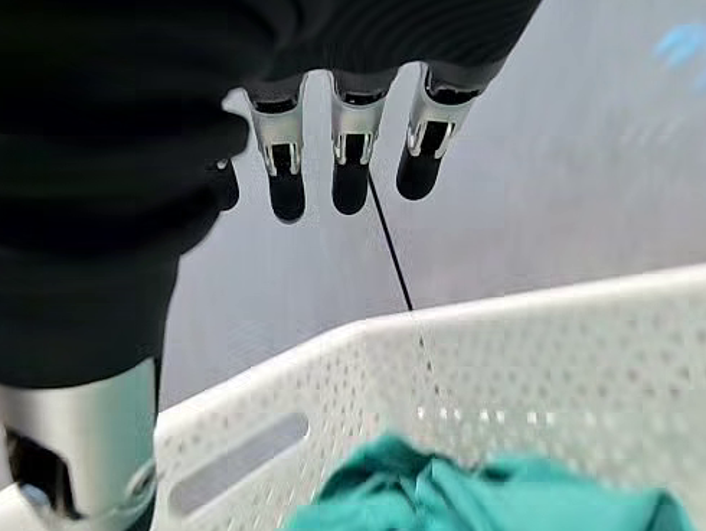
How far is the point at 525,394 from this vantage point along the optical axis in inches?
12.00

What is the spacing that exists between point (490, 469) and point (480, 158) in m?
0.353

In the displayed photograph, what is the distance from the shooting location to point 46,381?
0.205ft

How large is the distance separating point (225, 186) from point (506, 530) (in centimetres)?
14.9

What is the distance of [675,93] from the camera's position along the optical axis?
40.5cm

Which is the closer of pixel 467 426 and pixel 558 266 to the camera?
pixel 467 426

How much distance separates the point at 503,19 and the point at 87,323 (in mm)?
95

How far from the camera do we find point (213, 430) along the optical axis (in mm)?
237

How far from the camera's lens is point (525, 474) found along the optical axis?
0.620 ft

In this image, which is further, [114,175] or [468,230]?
[468,230]

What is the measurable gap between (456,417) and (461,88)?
26.1cm

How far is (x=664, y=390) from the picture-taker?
0.268 meters

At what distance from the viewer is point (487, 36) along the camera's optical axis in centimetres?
10.2

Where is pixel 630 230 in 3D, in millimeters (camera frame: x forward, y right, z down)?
(427, 234, -28)

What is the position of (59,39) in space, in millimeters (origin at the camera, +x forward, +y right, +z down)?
(46, -30, -23)

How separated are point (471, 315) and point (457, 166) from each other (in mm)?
227

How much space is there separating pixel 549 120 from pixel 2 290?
47.1 centimetres

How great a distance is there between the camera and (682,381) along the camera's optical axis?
0.264 m

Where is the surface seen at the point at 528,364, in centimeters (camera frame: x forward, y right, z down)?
(30.2, 11.1, 6.4)

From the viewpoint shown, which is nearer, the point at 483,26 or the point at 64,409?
the point at 64,409

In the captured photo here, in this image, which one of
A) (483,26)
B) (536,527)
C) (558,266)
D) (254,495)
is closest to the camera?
(483,26)

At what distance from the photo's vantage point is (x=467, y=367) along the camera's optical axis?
1.052ft

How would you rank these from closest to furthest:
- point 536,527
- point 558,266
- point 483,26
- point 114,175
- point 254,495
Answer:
point 114,175
point 483,26
point 536,527
point 254,495
point 558,266
